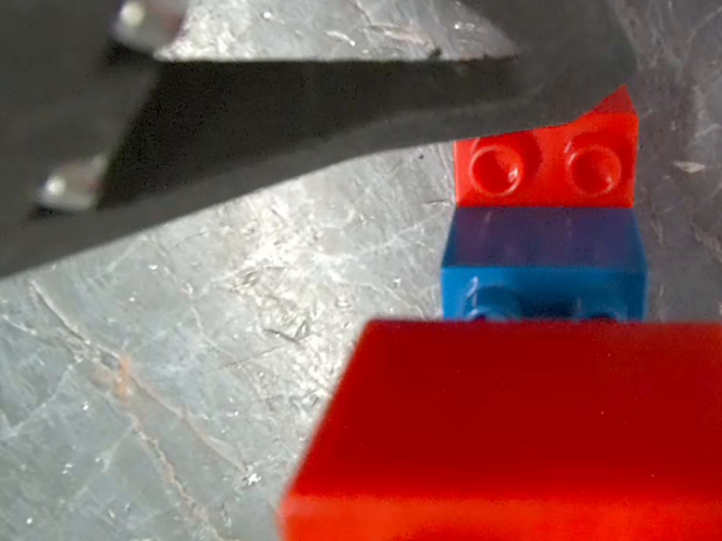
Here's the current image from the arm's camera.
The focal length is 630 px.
Check the photo: how much farther is pixel 91,323 than the blue brick @ 546,266, in cm? Answer: 7.3
From where this photo was taken, how far away is pixel 554,143, in cm? Answer: 10.4
how far between pixel 52,362 and pixel 91,323
Report lengths in cm. Answer: 1.4
What is the Euclidean distance between pixel 659,40 and the blue brick @ 546,266, in cm? Answer: 5.4
What's the straight distance from pixel 223,450 over to pixel 172,398, in cm? Answer: 1.6
